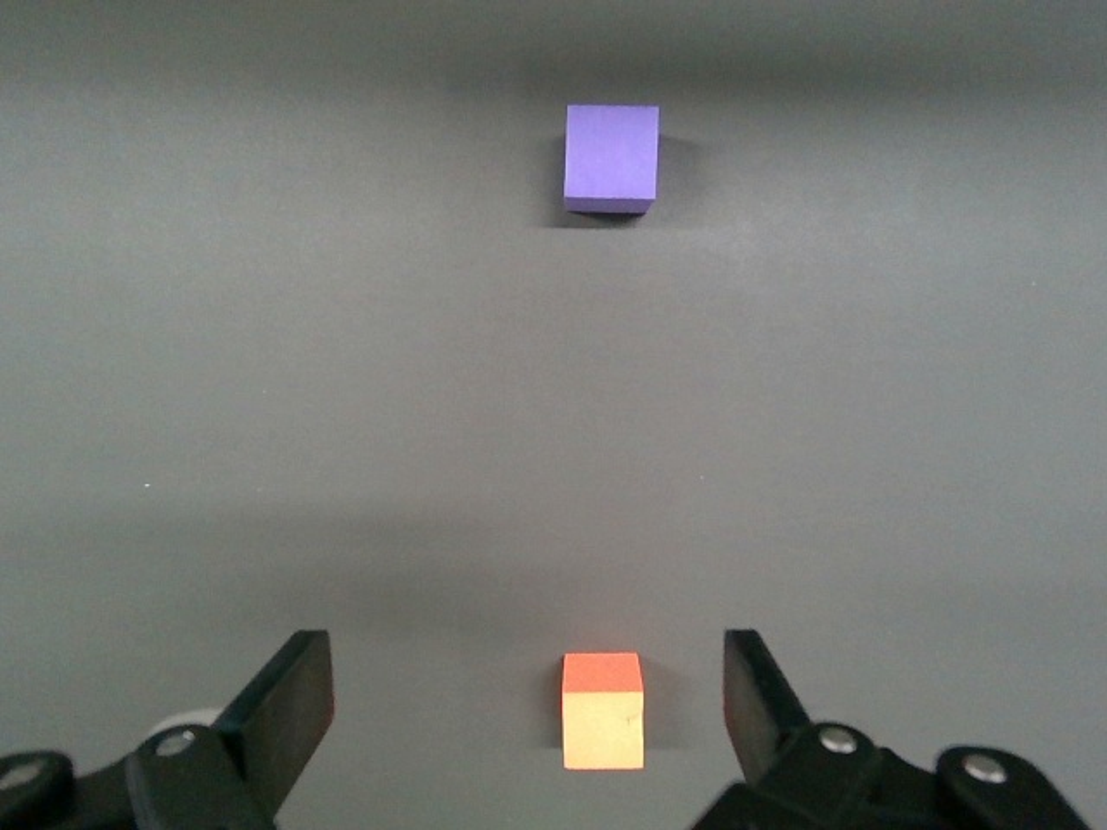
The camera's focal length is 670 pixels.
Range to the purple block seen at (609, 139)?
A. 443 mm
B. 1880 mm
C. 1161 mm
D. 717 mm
A
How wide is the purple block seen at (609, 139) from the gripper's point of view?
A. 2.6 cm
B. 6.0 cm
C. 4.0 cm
B
